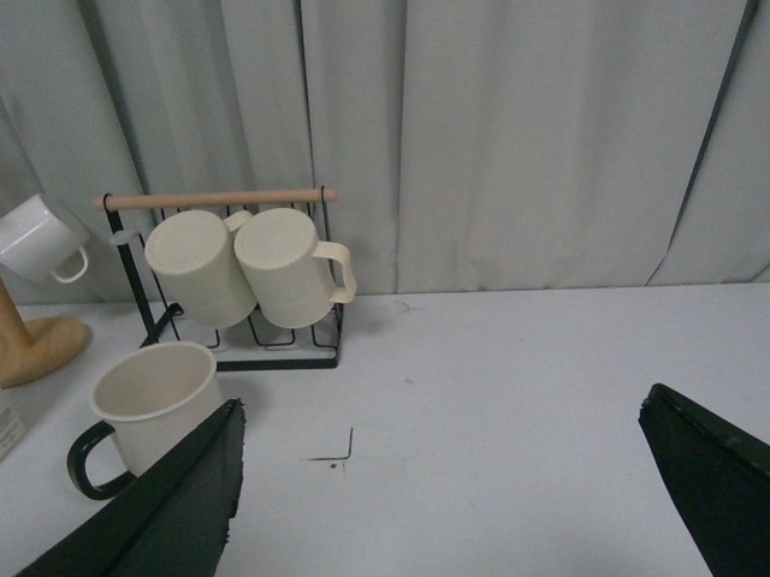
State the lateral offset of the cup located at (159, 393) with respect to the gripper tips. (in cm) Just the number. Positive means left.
21.0
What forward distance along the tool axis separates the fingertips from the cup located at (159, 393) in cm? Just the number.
24.5
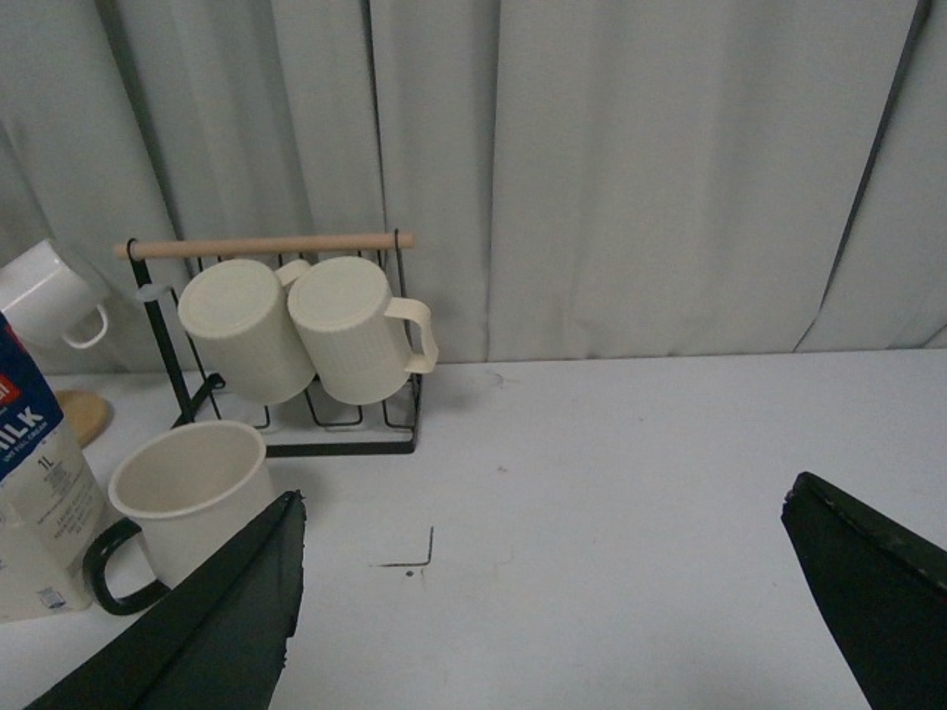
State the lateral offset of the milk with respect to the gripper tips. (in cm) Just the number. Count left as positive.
27.1
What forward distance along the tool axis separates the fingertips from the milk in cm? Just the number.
19.5
